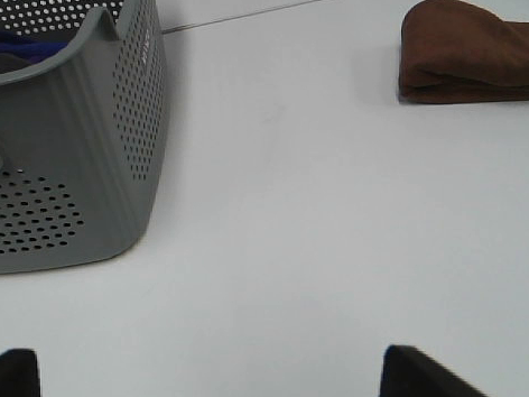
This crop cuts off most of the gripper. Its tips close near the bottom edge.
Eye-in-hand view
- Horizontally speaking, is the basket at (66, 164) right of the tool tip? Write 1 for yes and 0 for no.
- 0
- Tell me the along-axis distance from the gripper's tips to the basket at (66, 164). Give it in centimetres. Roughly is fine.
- 27 cm.
